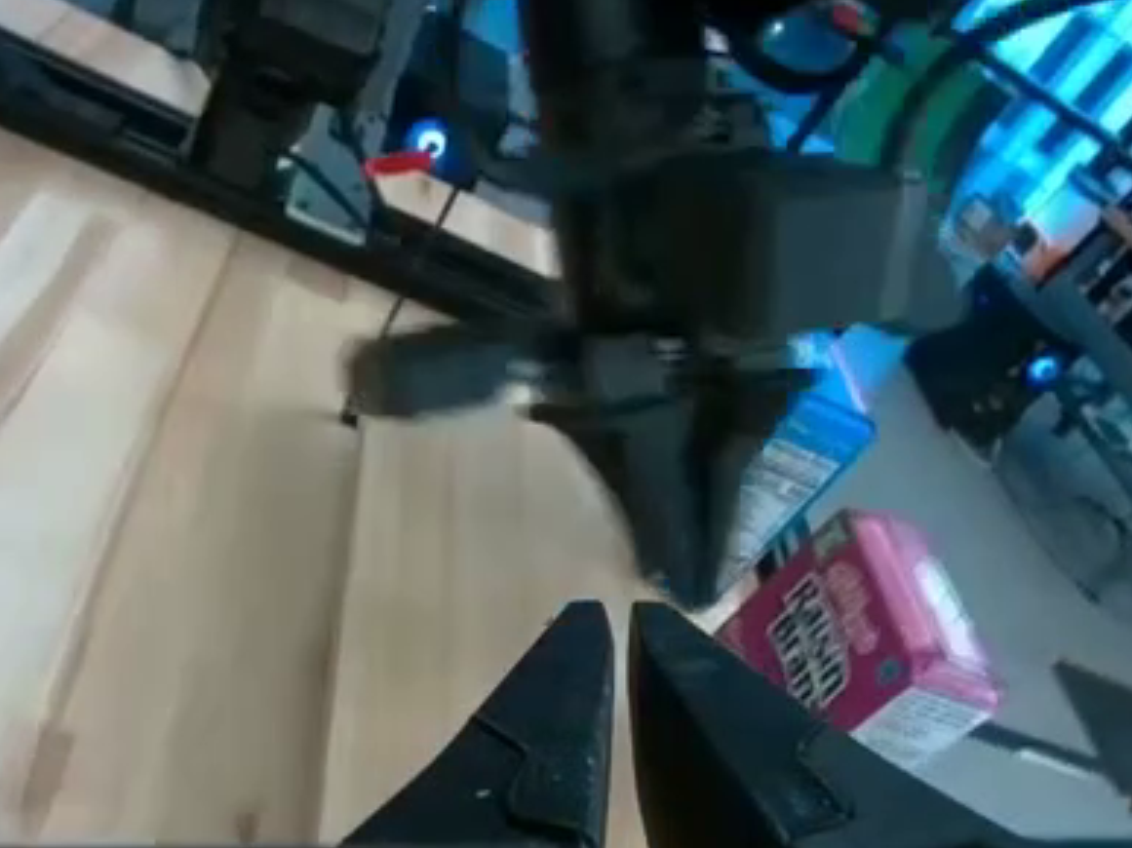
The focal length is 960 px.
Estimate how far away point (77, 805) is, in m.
0.303
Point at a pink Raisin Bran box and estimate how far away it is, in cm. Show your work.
Pixel: (855, 630)
Edge pixels: (792, 559), (966, 733)
Size in pixels = √((966 - 792)² + (733 - 559)²) = 246 px
Real size ≈ 8.1 cm
Distance = focal length · real size / size in pixels = 960 · 8.1 / 246 = 31.6 cm
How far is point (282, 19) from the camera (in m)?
0.478
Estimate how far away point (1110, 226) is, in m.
3.488
